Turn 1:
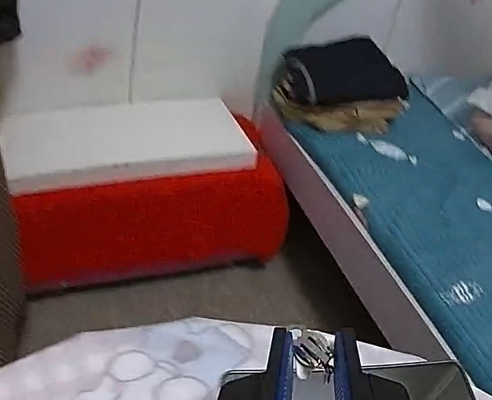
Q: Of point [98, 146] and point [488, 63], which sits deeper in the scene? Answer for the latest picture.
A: In terms of distance to the camera, between point [98, 146] and point [488, 63] the larger belongs to point [488, 63].
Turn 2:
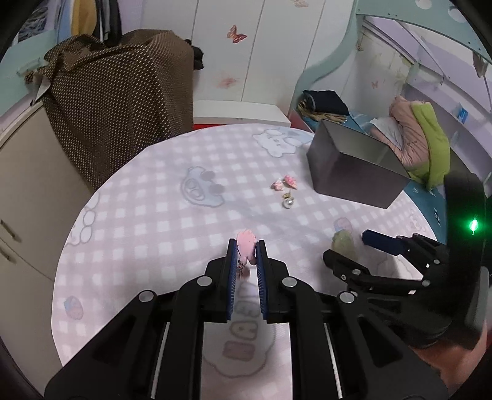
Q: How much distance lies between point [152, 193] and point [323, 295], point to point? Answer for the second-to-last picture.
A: The estimated distance from point [323, 295] to point [152, 193] is 0.58 meters.
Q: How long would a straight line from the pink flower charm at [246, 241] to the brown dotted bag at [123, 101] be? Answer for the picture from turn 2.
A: From the pink flower charm at [246, 241] to the brown dotted bag at [123, 101] it is 0.56 meters.
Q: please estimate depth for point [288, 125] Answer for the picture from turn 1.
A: Along the camera's viewing axis, point [288, 125] is 1.23 meters out.
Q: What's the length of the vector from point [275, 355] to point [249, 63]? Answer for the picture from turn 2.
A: Straight-line distance, point [275, 355] to point [249, 63]: 1.37 meters.
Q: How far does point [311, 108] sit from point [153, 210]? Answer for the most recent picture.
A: distance from point [153, 210] to point [311, 108] is roughly 1.18 meters
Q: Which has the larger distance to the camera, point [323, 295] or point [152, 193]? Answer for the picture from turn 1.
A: Comparing point [323, 295] with point [152, 193], the object at greater depth is point [323, 295].
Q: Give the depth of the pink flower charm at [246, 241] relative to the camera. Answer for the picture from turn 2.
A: The distance between the lens and the pink flower charm at [246, 241] is 0.13 meters.
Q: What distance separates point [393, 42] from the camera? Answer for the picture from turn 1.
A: From where the picture was taken, point [393, 42] is about 1.42 meters away.
